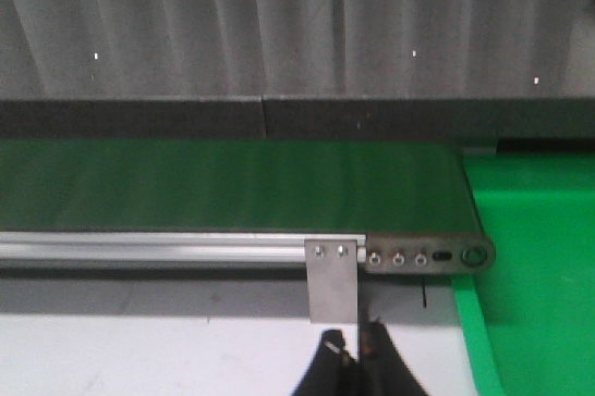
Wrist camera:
I need to line up with the bright green tray at (x=580, y=323). How far sideways?
15.3 cm right
Camera-to-bright green tray at (x=580, y=323) range?
approximately 36.3 cm
